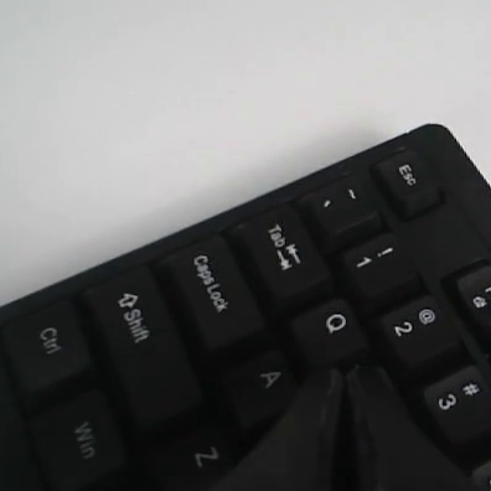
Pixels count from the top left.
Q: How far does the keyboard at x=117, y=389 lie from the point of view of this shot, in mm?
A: Approx. 136 millimetres
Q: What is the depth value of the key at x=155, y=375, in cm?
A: Approx. 13.6 centimetres
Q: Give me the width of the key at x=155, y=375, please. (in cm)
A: Approx. 1.5 centimetres
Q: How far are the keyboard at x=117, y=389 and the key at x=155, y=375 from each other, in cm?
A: Approx. 0.9 centimetres
